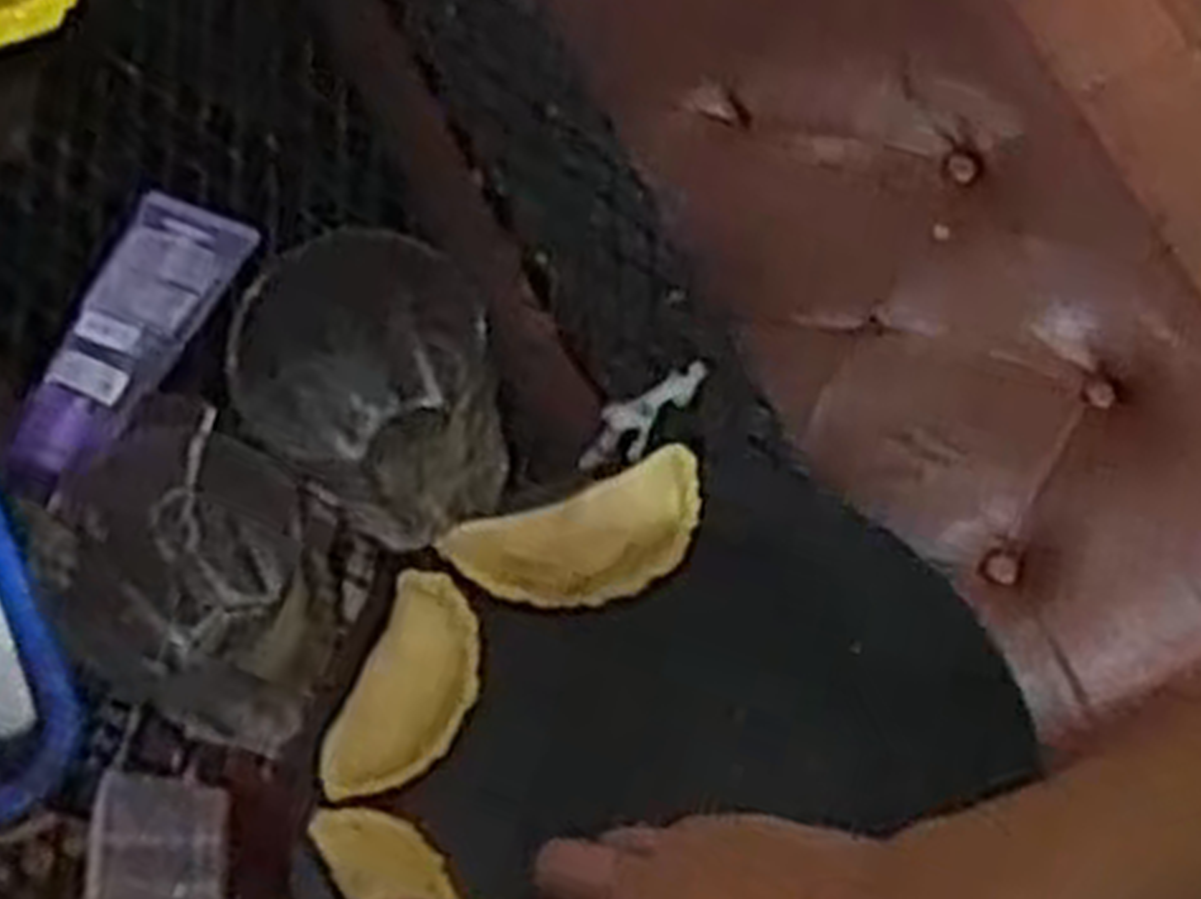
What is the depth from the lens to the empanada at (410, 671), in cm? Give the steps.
Opposite edges: (444, 571), (333, 804)
True size across the line of sight ≈ 9.5 cm
Apparent size = √((444 - 333)² + (804 - 571)²) = 258 px
Focal length ≈ 1810 px
Distance = focal length · true size / apparent size = 1810 · 9.5 / 258 = 66.6 cm
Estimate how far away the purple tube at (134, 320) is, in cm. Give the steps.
Opposite edges: (209, 209), (42, 483)
True size across the line of sight ≈ 12.9 cm
Apparent size = √((209 - 42)² + (483 - 209)²) = 321 px
Distance = focal length · true size / apparent size = 1810 · 12.9 / 321 = 72.7 cm
